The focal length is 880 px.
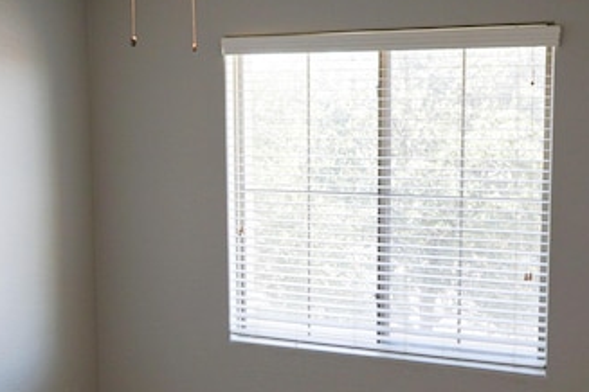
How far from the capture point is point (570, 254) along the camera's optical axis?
144 inches

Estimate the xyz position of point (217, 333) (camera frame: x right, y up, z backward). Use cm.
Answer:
(-38, -68, -431)

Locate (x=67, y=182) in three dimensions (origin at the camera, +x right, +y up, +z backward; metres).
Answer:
(-1.12, 0.07, -4.31)

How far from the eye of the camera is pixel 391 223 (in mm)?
3962

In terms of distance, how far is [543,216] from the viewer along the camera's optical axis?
12.2 ft

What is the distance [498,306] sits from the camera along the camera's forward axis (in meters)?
3.83

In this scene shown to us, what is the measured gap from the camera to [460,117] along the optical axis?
3.79 meters

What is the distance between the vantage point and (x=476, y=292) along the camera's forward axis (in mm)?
3858

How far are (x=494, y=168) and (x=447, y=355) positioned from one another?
85 centimetres

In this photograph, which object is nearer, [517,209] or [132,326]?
[517,209]

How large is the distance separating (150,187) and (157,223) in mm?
182

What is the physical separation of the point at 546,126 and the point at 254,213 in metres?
1.39

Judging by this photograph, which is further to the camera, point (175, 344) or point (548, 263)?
point (175, 344)

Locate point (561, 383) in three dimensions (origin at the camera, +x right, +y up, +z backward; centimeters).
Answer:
(110, -78, -371)

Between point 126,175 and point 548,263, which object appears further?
point 126,175

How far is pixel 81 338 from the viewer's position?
4444 mm

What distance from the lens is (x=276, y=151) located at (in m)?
4.15

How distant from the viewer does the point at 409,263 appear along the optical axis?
3.95 meters

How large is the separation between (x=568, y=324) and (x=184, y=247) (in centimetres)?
180

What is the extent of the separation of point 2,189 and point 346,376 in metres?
1.78

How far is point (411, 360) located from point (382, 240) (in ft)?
1.81
